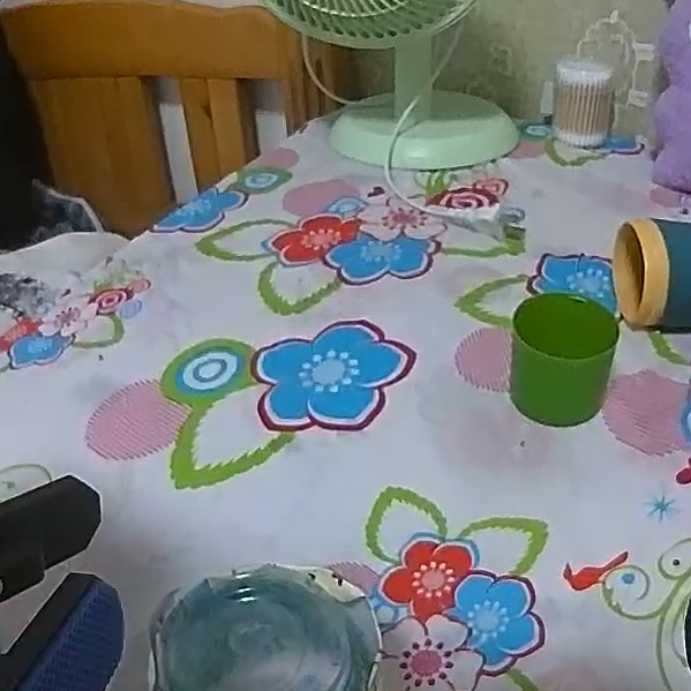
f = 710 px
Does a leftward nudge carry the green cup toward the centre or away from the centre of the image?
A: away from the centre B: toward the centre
B

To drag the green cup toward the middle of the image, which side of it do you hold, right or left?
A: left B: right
A

